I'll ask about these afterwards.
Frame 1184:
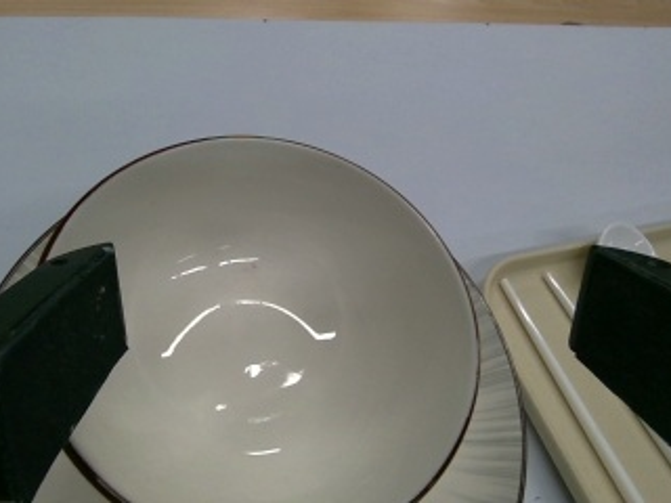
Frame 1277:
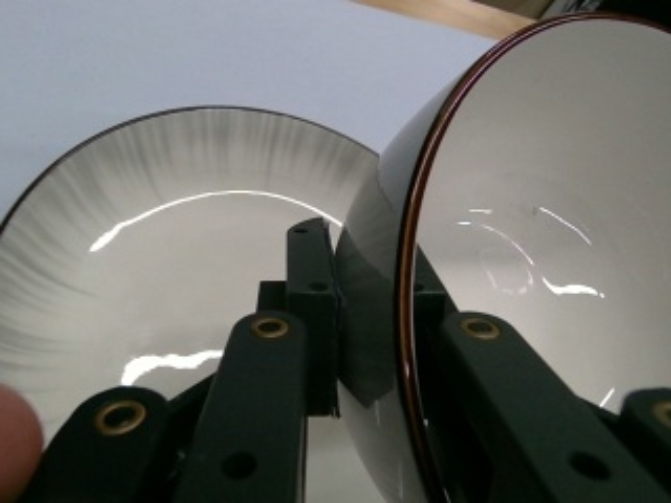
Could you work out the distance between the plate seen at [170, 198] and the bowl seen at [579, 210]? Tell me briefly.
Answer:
roughly 15.3 centimetres
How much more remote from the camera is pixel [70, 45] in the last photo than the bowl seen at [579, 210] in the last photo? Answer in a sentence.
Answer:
It's 3.3 centimetres farther away.
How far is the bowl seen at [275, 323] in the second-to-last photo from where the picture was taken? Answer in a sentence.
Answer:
The depth is 18.6 centimetres.
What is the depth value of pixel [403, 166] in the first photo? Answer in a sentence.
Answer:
Pixel [403, 166] in the first photo sits about 26.7 centimetres away.
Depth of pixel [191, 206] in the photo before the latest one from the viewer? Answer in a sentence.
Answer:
I'd say 15.3 centimetres.
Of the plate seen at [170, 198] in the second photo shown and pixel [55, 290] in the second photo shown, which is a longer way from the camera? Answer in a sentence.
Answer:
The plate seen at [170, 198] in the second photo shown is further.
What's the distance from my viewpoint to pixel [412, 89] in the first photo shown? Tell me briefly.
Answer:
Close to 31.3 centimetres.
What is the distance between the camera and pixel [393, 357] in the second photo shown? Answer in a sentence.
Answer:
It's roughly 7.4 centimetres from the lens.
